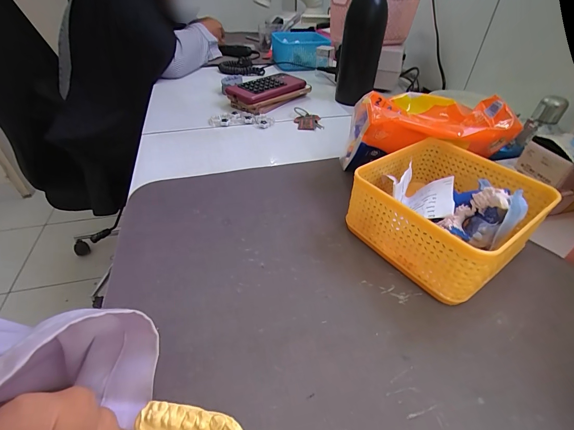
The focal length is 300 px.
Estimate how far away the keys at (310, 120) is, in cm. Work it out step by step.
Edges: (293, 119), (320, 119)
Actual size ~ 4.7 cm
Size in the image = 320 - 293 = 27 px
Depth = focal length * actual size / size in the image = 300 * 4.7 / 27 = 52.2 cm
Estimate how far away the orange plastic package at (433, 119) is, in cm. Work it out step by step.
Edges: (347, 143), (522, 125)
Actual size ~ 20.6 cm
Size in the image = sqrt((522 - 347)**2 + (143 - 125)**2) = 176 px
Depth = focal length * actual size / size in the image = 300 * 20.6 / 176 = 35.1 cm
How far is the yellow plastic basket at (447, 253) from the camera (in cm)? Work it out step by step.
Edges: (363, 165), (500, 271)
Actual size ~ 16.3 cm
Size in the image = sqrt((500 - 363)**2 + (271 - 165)**2) = 173 px
Depth = focal length * actual size / size in the image = 300 * 16.3 / 173 = 28.3 cm
